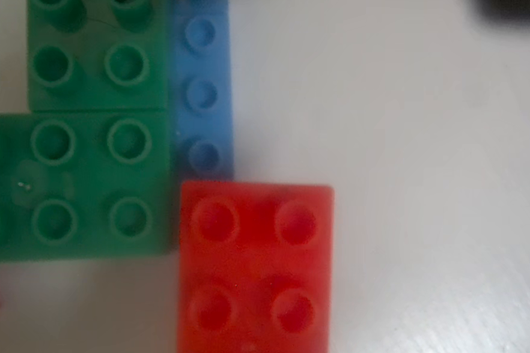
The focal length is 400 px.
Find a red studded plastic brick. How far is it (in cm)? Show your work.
Location: (252, 231)
Endpoints: (177, 344), (326, 349)
Apparent span = √((326 - 177)² + (349 - 344)²) = 149 px
Actual span ≈ 3.1 cm
Depth = focal length × actual span / apparent span = 400 × 3.1 / 149 = 8.3 cm
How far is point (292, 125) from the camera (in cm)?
13.2
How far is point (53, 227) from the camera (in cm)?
9.0
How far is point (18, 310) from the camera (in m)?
0.125
